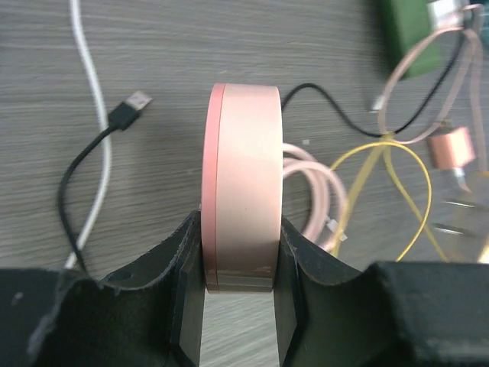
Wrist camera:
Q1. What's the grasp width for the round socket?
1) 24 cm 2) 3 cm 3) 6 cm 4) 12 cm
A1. 2

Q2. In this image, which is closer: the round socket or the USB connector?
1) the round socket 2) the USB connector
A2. 1

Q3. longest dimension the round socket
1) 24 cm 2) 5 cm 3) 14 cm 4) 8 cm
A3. 4

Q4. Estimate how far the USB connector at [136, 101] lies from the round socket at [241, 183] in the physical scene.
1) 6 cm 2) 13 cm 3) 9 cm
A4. 2

